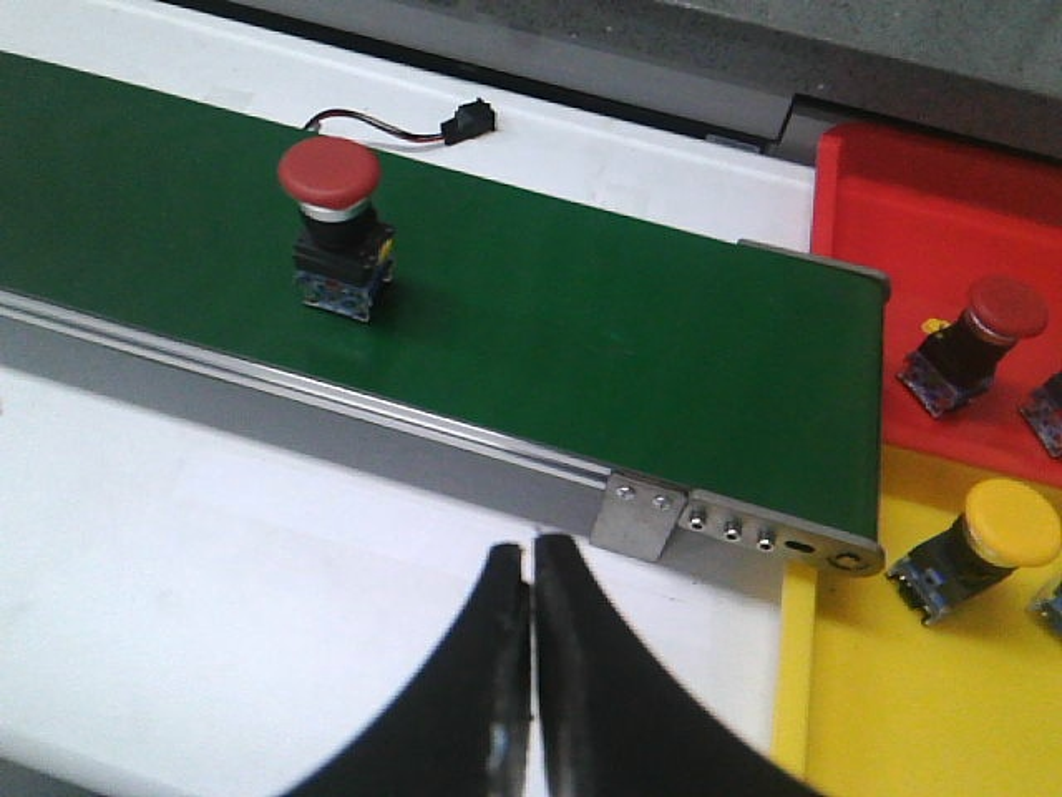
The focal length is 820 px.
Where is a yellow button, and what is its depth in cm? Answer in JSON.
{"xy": [1013, 523], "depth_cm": 32.6}
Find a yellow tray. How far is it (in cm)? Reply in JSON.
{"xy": [893, 706], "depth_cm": 35.5}
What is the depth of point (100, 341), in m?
0.370
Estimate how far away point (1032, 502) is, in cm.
33.1
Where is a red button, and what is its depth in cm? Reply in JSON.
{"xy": [329, 173], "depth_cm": 32.1}
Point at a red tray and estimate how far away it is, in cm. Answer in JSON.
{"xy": [941, 215], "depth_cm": 54.3}
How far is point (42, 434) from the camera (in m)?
0.405
